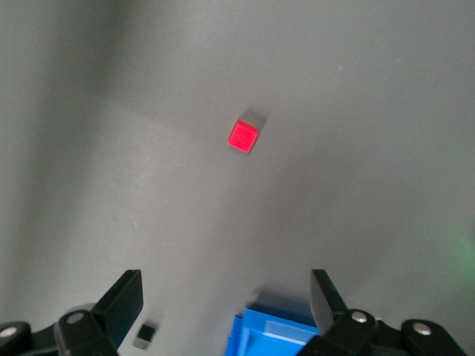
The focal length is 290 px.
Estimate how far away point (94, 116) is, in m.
0.469
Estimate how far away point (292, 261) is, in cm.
58.8
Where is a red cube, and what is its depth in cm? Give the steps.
Position in the image: (243, 136)
Edge pixels: (237, 148), (249, 124)
Apparent size = sqrt((249 - 237)^2 + (148 - 124)^2) = 27 px
Real size: about 4.2 cm
Depth = focal length * real size / apparent size = 290 * 4.2 / 27 = 45.1 cm
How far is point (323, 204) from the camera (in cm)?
53.5
